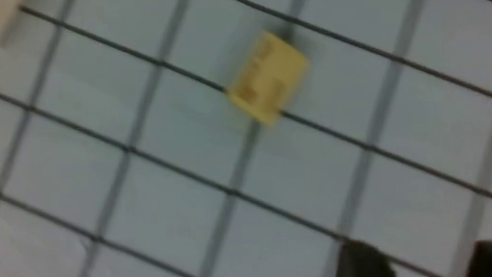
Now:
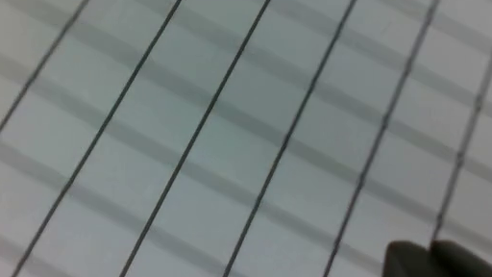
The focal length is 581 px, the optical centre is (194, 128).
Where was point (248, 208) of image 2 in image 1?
out of view
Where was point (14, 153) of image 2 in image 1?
out of view
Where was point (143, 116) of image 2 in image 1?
out of view
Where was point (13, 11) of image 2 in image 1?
out of view
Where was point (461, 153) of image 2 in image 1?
out of view
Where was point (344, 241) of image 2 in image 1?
out of view
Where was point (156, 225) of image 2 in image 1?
out of view
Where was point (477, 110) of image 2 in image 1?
out of view
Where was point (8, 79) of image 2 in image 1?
out of view
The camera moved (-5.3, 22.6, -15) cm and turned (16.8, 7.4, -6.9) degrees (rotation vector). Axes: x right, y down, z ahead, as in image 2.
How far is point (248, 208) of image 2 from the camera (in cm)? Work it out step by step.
In image 1: out of view, so can't triangulate
Depth by eye ≈ 33.6 cm
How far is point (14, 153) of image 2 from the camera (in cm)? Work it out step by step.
In image 1: out of view, so can't triangulate
Depth by eye ≈ 32.9 cm
